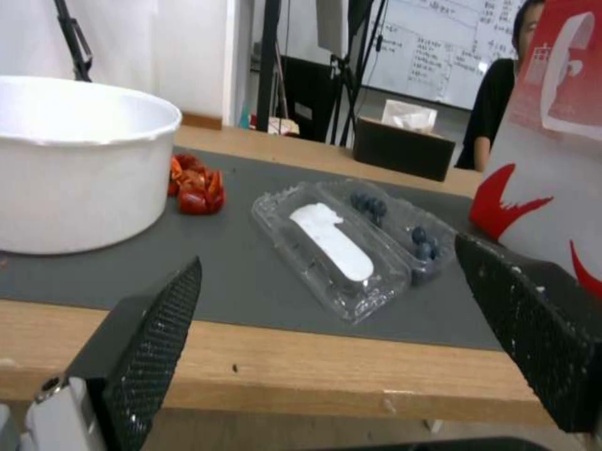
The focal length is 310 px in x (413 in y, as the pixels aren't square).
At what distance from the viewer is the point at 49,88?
0.39 m

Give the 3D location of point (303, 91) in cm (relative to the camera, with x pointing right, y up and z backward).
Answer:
(2.8, 88.8, -265.0)

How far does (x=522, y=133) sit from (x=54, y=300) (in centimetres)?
58.8

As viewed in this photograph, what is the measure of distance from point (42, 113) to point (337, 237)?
1.266 ft

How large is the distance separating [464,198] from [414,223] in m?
0.32

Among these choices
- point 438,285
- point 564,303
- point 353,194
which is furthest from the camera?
point 353,194

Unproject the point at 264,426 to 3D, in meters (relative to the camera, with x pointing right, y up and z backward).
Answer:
(-0.129, -0.530, -1.077)

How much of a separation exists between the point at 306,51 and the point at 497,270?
9.105ft

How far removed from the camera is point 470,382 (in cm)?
25.2

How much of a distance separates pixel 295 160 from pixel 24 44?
2.160ft

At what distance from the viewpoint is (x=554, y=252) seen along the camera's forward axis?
404mm

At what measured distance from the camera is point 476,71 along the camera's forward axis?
2.63 meters

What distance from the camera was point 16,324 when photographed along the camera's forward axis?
0.727 ft

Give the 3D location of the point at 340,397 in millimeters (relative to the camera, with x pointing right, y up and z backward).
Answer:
(30, -94, -224)

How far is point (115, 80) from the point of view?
74.5 centimetres

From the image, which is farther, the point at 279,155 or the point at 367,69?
the point at 367,69

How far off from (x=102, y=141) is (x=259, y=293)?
168 mm

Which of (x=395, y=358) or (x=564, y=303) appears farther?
(x=395, y=358)

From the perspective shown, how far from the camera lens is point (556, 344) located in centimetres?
7.1

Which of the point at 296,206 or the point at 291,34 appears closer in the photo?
the point at 296,206

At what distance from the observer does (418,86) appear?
264.0 centimetres

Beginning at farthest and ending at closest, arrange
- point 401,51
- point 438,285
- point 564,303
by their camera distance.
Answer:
point 401,51, point 438,285, point 564,303

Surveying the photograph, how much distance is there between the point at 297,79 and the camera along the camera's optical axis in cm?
263.5
